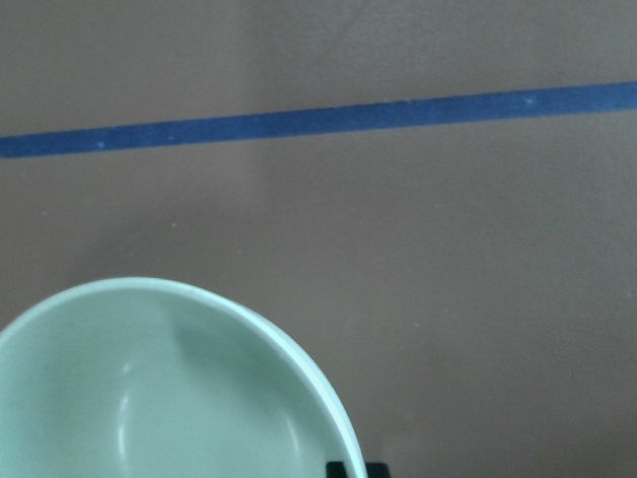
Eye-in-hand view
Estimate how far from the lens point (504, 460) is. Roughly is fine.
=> 17 centimetres
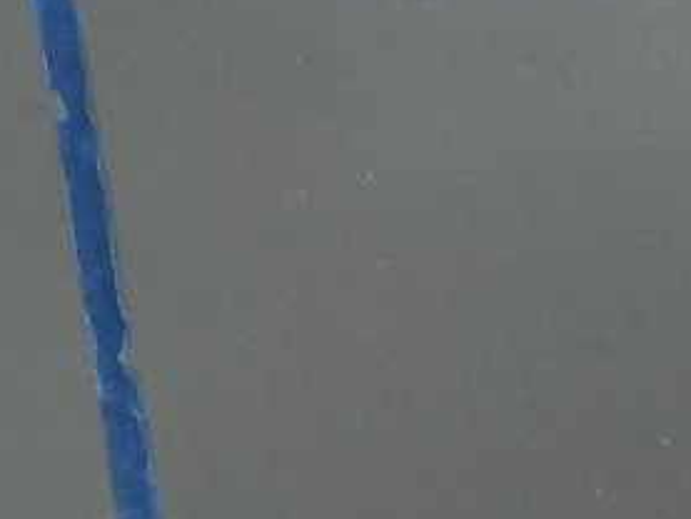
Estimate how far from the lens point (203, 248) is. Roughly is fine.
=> 25 centimetres
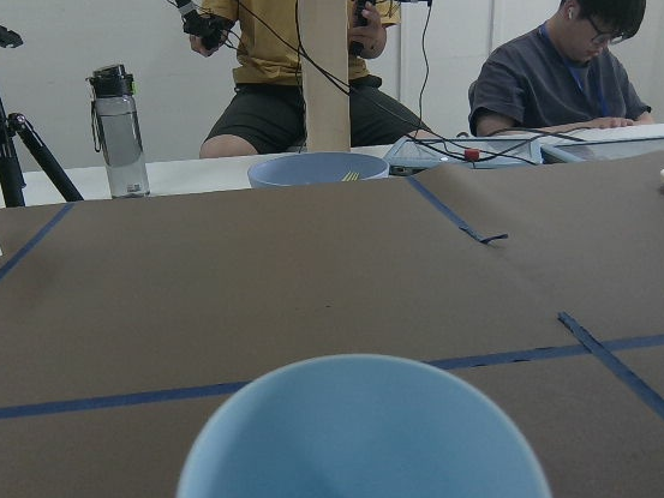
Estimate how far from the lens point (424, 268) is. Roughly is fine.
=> 44 centimetres
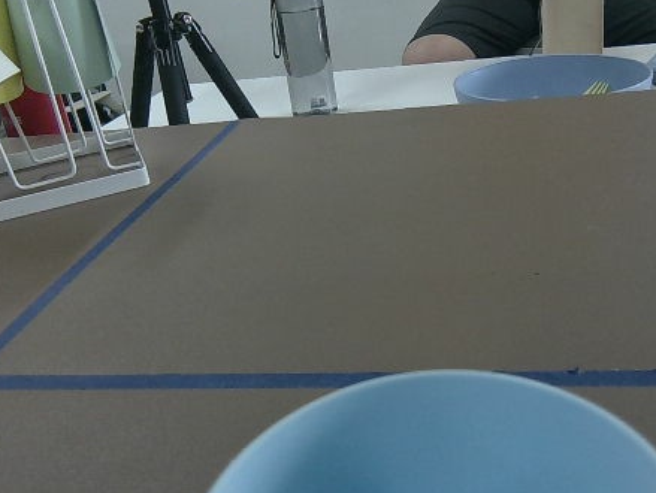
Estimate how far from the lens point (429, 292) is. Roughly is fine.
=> 34 centimetres
